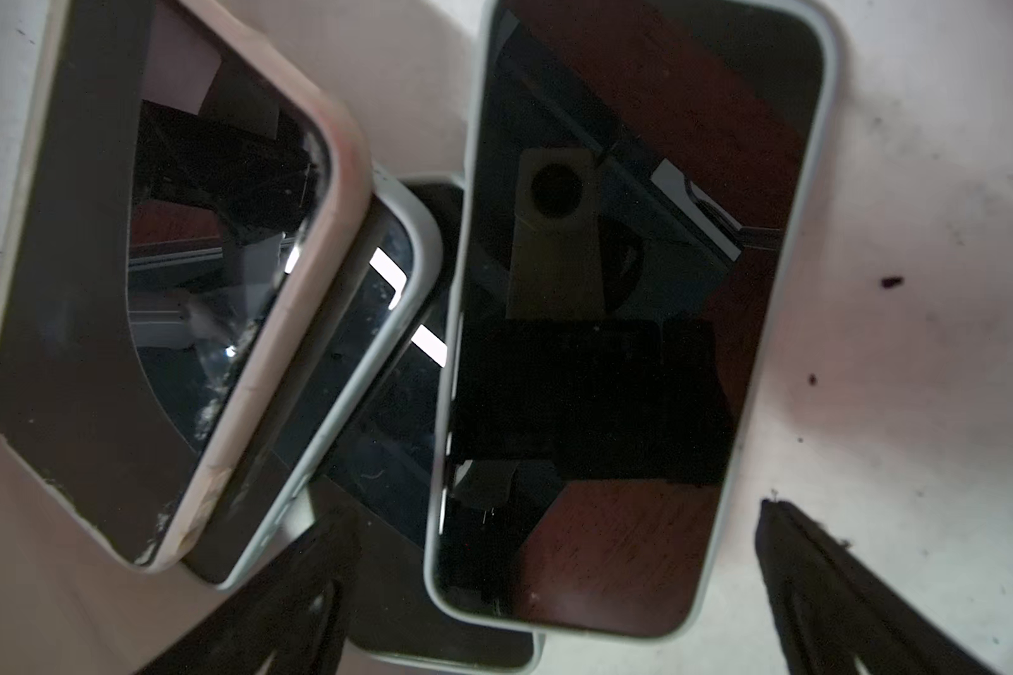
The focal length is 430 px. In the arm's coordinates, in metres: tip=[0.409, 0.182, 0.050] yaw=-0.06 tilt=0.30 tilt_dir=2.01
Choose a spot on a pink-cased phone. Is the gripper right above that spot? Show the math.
Pink-cased phone: at (151, 258)
Spot straight below the gripper: (565, 489)
Gap right in the image: about -0.101 m
Gap up in the image: about 0.055 m
Image right, in the arm's axes = (cos(yaw), sin(yaw)) = (cos(-0.06), sin(-0.06)) = (0.998, -0.060)
Image up, in the arm's axes = (-sin(yaw), cos(yaw)) = (0.060, 0.998)
Move = gap right * image right + gap up * image up = -0.101 * (0.998, -0.060) + 0.055 * (0.060, 0.998) = (-0.097, 0.061) m
New position = tip + move = (0.409, 0.182) + (-0.097, 0.061) = (0.312, 0.243) m
Distance to move = sqrt((-0.097)^2 + 0.061^2) = 0.115 m
Lined up (within 0.02 m)? 0.115 >= 0.02, so no
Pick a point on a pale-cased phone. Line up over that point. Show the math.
Pale-cased phone: at (631, 284)
Spot straight below the gripper: (565, 489)
Gap right in the image: about 0.014 m
Gap up in the image: about 0.051 m
Image right, in the arm's axes = (cos(yaw), sin(yaw)) = (cos(-0.06), sin(-0.06)) = (0.998, -0.060)
Image up, in the arm's axes = (-sin(yaw), cos(yaw)) = (0.060, 0.998)
Move = gap right * image right + gap up * image up = 0.014 * (0.998, -0.060) + 0.051 * (0.060, 0.998) = (0.017, 0.050) m
New position = tip + move = (0.409, 0.182) + (0.017, 0.050) = (0.426, 0.232) m
Distance to move = sqrt(0.017^2 + 0.050^2) = 0.053 m
Lined up before the move (within 0.02 m)? 0.053 >= 0.02, so no
